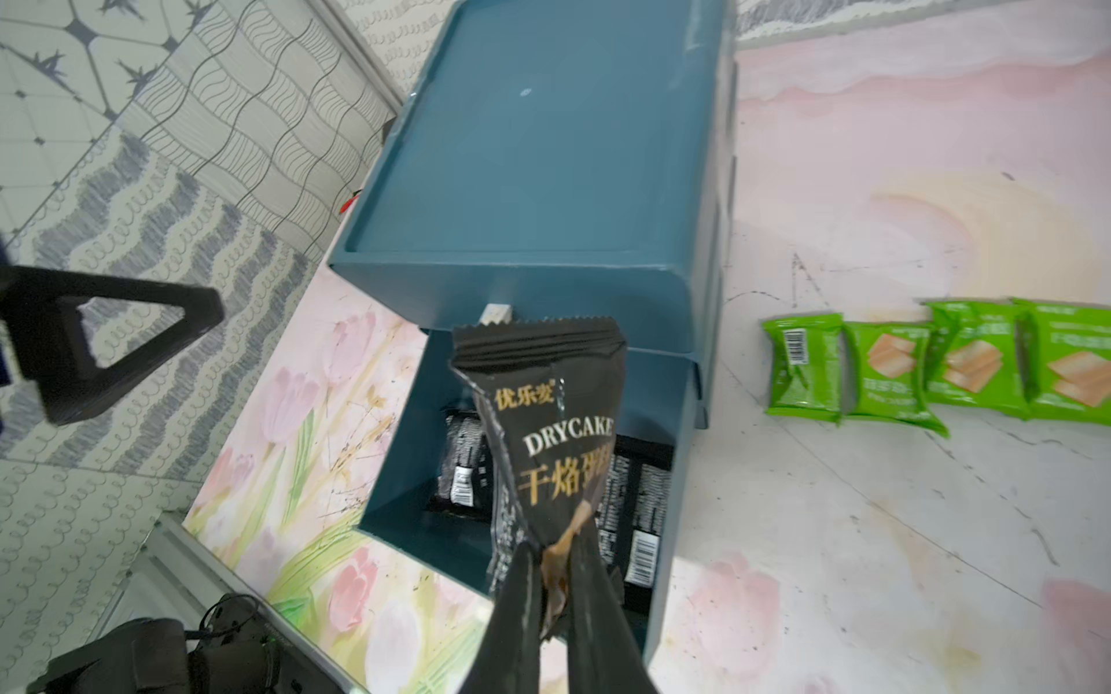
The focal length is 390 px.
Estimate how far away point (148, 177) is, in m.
0.482
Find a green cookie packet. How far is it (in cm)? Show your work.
Location: (804, 336)
Opposite edges: (802, 316), (802, 417)
Size in the image = 417 - 316 = 101 px
Actual size ≈ 7.6 cm
Depth = focal length × actual size / size in the image = 390 × 7.6 / 101 = 29.3 cm
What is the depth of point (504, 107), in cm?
21.0
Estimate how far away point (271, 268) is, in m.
0.617
